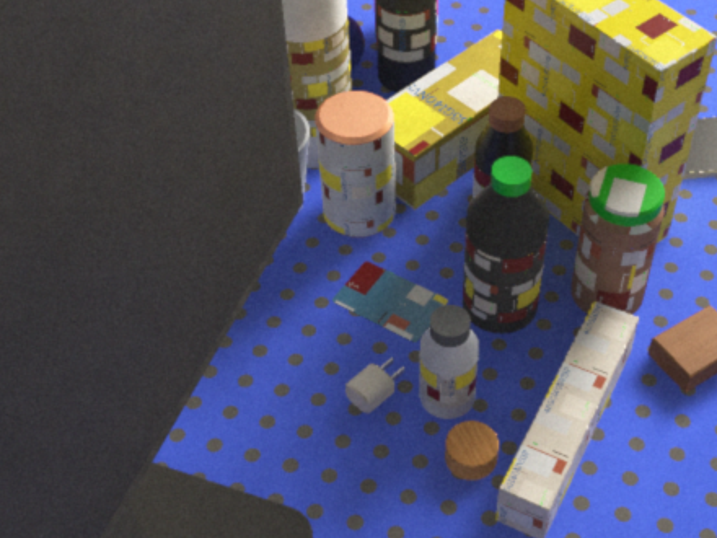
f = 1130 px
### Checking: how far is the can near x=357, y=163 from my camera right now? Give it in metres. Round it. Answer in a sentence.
The can near x=357, y=163 sits about 0.94 m away.

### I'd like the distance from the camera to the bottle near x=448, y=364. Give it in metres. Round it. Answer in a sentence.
Its depth is about 0.84 m.

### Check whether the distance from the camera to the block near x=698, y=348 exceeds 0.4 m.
Yep.

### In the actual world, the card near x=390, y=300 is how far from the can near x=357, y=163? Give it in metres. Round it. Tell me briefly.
roughly 0.12 m

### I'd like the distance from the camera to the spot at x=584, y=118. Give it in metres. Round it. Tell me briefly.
Close to 0.91 m.

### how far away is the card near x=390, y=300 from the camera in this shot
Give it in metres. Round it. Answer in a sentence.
I'd say 0.97 m.

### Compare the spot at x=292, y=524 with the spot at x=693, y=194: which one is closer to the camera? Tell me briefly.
The spot at x=292, y=524, I think.

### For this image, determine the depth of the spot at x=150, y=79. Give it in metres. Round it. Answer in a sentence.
It's about 0.58 m away.

